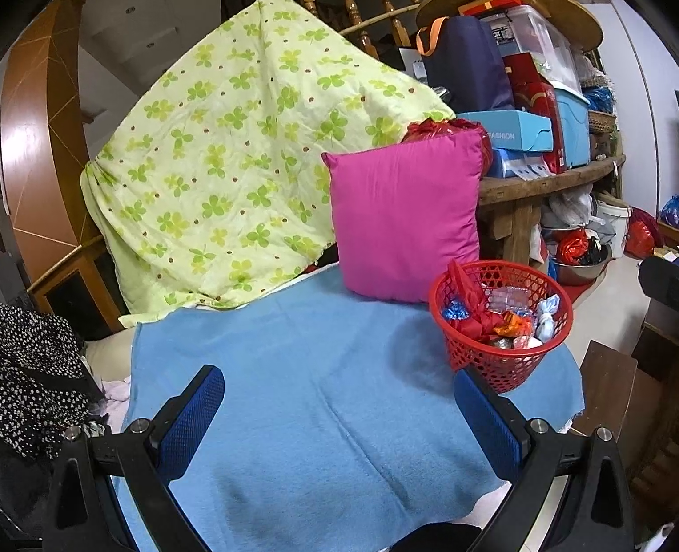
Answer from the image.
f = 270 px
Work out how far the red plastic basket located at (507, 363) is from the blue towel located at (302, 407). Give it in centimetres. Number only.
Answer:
33.8
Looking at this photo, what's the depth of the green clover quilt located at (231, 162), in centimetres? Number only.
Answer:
99.8
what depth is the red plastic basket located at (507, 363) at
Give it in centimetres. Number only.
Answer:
29.8
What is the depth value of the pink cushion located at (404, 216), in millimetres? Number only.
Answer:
526
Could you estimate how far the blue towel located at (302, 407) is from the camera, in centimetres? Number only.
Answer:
43.5
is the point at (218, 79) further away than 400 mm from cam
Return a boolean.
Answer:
True
